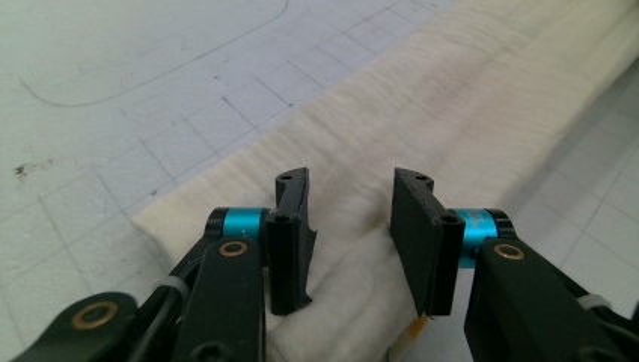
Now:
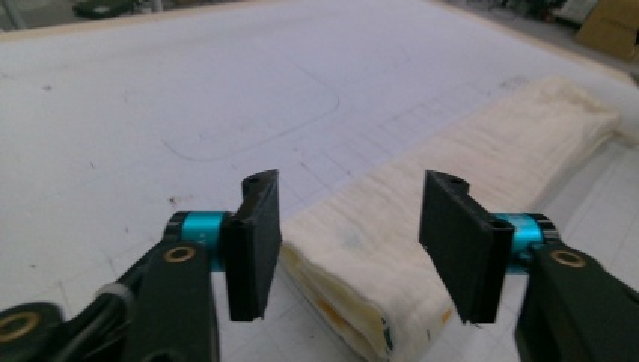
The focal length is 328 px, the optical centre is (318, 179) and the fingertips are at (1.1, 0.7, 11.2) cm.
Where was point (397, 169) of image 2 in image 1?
[349, 98]
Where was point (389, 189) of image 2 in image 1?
[333, 138]
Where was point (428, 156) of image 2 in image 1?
[400, 70]
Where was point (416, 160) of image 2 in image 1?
[381, 79]
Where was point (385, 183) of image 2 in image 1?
[327, 126]
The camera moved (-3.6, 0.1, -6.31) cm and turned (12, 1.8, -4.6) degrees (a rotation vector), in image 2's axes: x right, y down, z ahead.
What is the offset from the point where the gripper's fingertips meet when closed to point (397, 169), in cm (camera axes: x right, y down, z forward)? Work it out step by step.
In image 1: (349, 98)
Lens distortion: small
Without the rotation = (349, 98) rotated by (-12, -1.8, 4.6) degrees = (341, 171)
Disparity in x = 341 - 397 = -56 px
Pixels from centre = 341 - 318 = 23 px
Depth = (focal length × move right - pixels from centre × move ahead) / disparity = (328 × (-3.6) - 23 × (-6.31)) / (-56) = (-1180.8 - (-145.13)) / (-56) = -1035.67 / (-56) = 18.5 cm
Right of the camera = (x - centre x) × depth / focal length = (397 - 318) × 18.5 / 328 = 4.5 cm
Down from the camera = (y - centre y) × depth / focal length = (169 - 179) × 18.5 / 328 = -0.6 cm
From the fingertips = (right, down, depth) - fingertips = (4.5, -0.6, 18.5) - (1.1, 0.7, 11.2) = (3.4, -1.3, 7.3) cm
Between the fingers? no
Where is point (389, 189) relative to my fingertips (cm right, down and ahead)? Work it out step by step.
In image 1: (333, 138)
Lens distortion: small
Without the rotation = (333, 138) rotated by (-12, -1.8, 4.6) degrees = (323, 208)
Disparity in x = 323 - 389 = -66 px
Pixels from centre = 323 - 318 = 5 px
Depth = (focal length × move right - pixels from centre × move ahead) / disparity = (328 × (-3.6) - 5 × (-6.31)) / (-66) = (-1180.8 - (-31.55)) / (-66) = -1149.25 / (-66) = 17.4 cm
Right of the camera = (x - centre x) × depth / focal length = (389 - 318) × 17.4 / 328 = 3.8 cm
Down from the camera = (y - centre y) × depth / focal length = (189 - 179) × 17.4 / 328 = 0.5 cm
From the fingertips = (right, down, depth) - fingertips = (3.8, 0.5, 17.4) - (1.1, 0.7, 11.2) = (2.7, -0.2, 6.2) cm
Between the fingers? no
